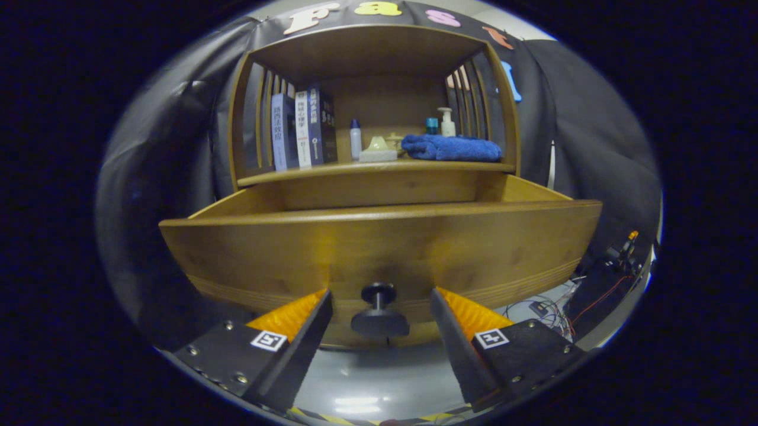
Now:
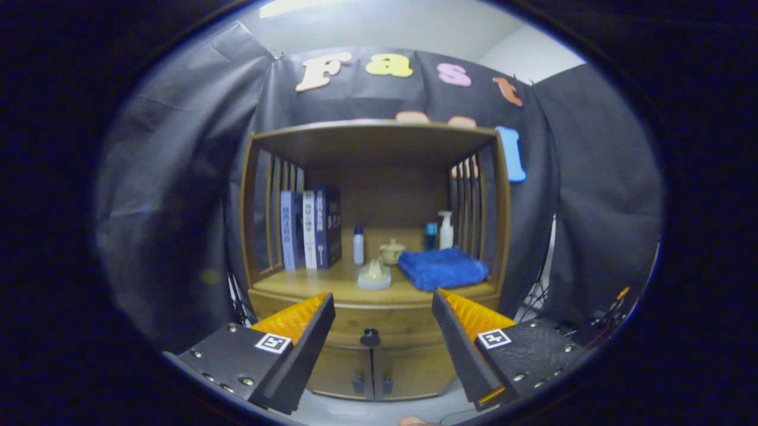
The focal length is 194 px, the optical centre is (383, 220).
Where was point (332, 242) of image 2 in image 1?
[327, 138]
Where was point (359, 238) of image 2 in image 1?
[356, 131]
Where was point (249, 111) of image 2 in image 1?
[236, 56]
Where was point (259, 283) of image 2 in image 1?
[246, 178]
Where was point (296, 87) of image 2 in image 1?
[284, 32]
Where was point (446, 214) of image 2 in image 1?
[446, 110]
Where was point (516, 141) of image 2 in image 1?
[509, 70]
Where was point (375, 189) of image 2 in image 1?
[370, 93]
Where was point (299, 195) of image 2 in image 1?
[291, 99]
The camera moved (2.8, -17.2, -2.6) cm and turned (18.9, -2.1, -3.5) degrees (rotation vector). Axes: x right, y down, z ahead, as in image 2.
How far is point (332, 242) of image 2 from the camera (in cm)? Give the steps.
In image 1: (327, 138)
Lens distortion: too large to triangulate
Estimated depth ≈ 57.5 cm
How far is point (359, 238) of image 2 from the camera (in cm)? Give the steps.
In image 1: (356, 131)
Lens distortion: too large to triangulate
Estimated depth ≈ 58.2 cm
